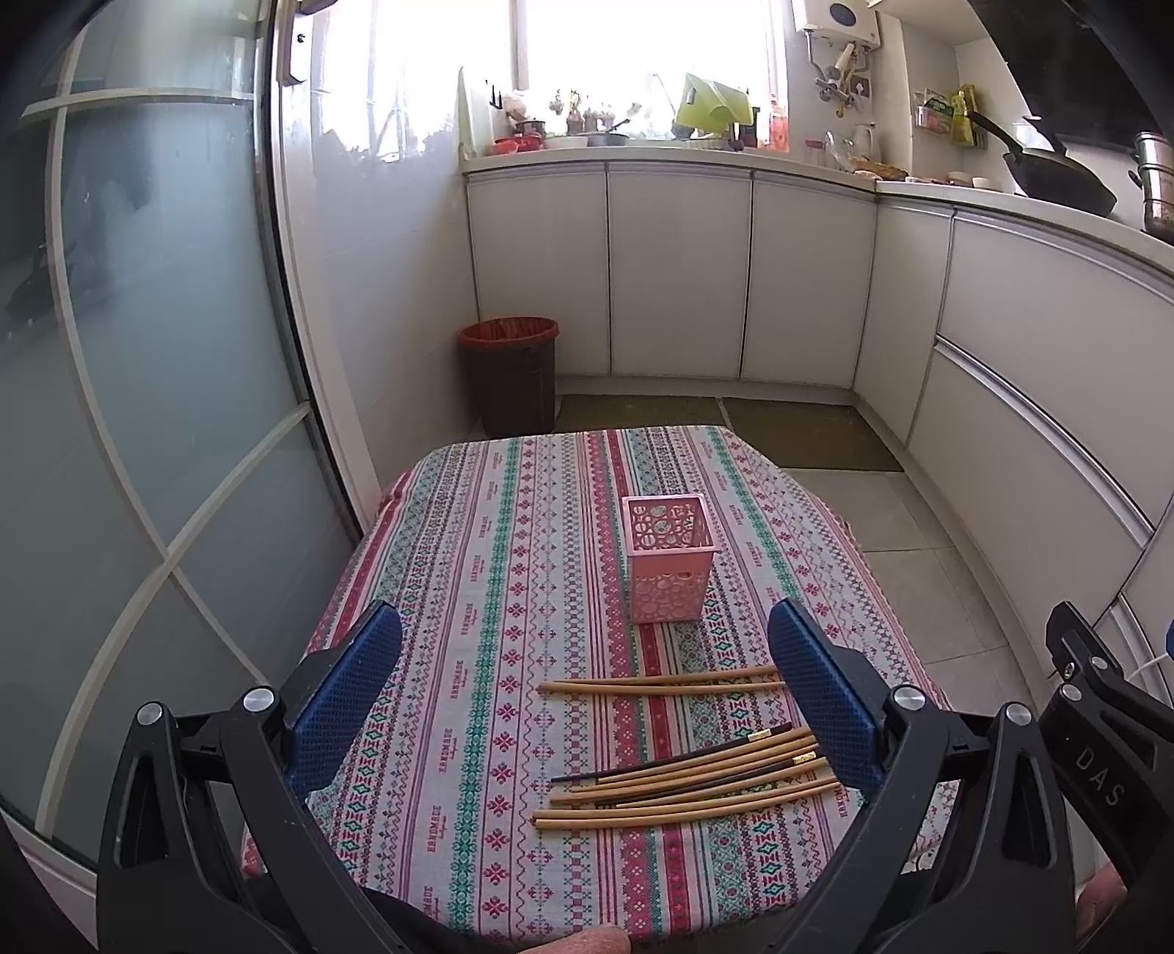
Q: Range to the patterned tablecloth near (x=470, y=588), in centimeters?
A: 46.0
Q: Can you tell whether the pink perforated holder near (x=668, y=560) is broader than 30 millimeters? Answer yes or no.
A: Yes.
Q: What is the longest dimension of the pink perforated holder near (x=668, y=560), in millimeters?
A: 121
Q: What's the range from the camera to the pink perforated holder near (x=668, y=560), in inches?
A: 14.2
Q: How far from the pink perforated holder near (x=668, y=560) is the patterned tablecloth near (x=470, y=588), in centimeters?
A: 21.9
